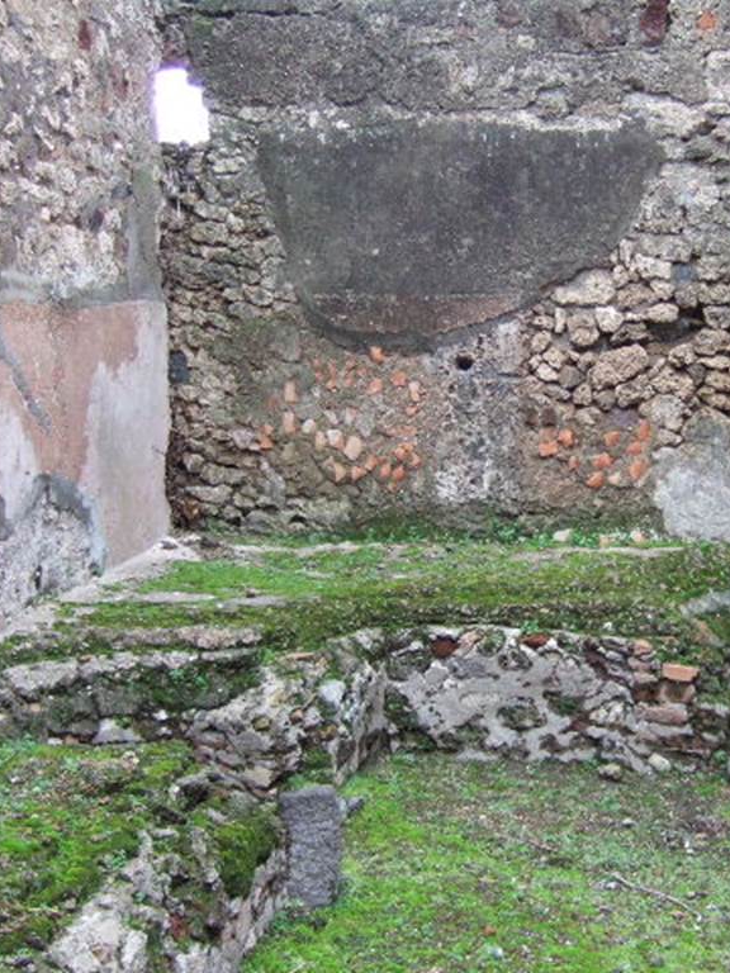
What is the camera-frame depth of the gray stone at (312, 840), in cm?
318.8
